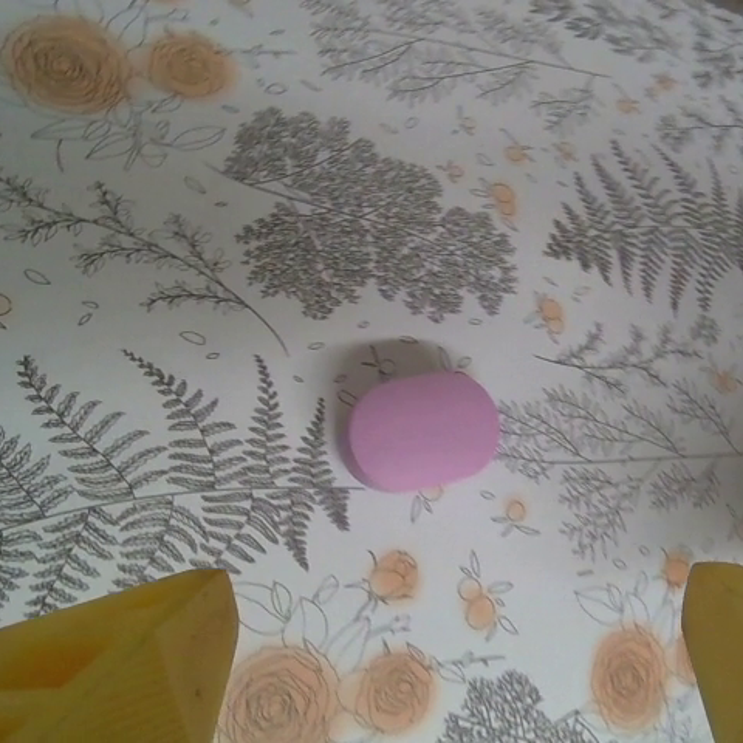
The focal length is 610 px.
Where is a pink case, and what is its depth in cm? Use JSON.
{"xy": [420, 432], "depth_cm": 21.5}
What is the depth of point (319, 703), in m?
0.205
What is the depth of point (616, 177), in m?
0.321
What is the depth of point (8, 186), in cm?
20.1
